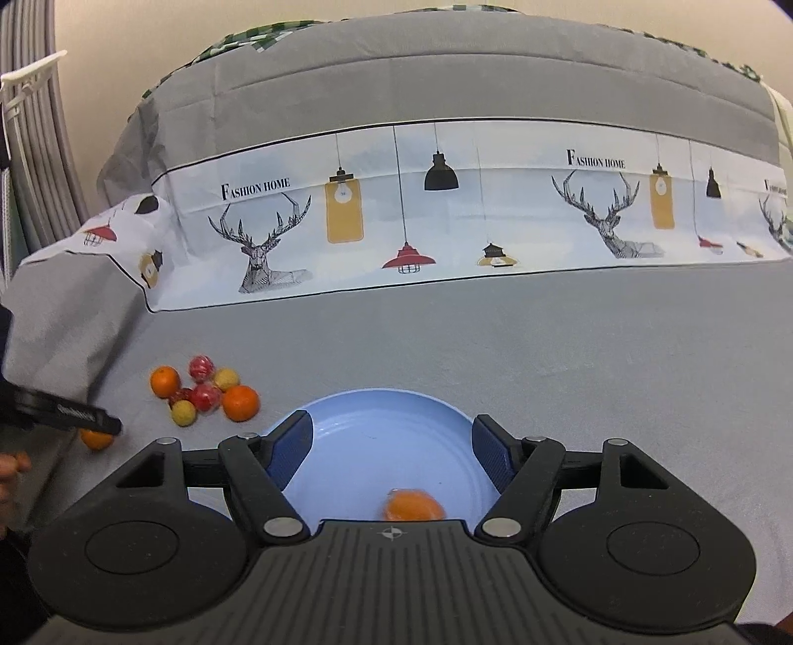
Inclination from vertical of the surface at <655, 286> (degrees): 90°
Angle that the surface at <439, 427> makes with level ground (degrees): 37°
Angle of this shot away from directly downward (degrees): 55°
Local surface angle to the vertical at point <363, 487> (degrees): 88°
